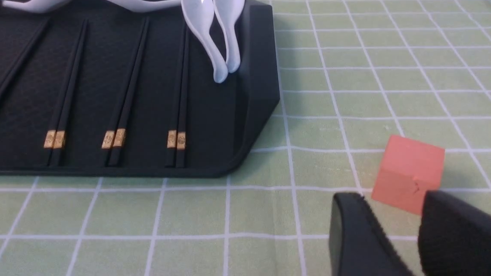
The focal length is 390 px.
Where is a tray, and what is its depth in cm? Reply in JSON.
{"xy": [252, 95], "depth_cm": 32.8}
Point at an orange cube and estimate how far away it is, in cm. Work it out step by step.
Pixel: (407, 173)
Endpoints: (400, 209), (419, 141)
Apparent size = sqrt((419 - 400)^2 + (209 - 141)^2) = 71 px
Actual size: about 5.1 cm
Depth = focal length * actual size / apparent size = 390 * 5.1 / 71 = 28.0 cm
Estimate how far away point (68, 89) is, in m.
0.39
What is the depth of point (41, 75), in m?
0.41
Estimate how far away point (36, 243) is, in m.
0.27
